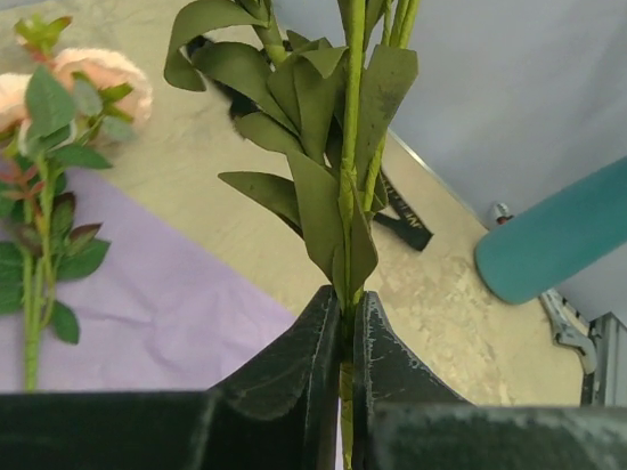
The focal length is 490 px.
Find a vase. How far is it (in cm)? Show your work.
Position in the image: (602, 210)
Edges: (553, 195), (592, 263)
Apparent span = √((592 - 553)² + (263 - 195)²) = 78 px
Real span ≈ 8.4 cm
Distance = focal length × real span / apparent span = 490 × 8.4 / 78 = 52.8 cm
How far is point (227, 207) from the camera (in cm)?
44.4
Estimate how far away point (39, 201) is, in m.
0.323
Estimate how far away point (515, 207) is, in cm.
70.7
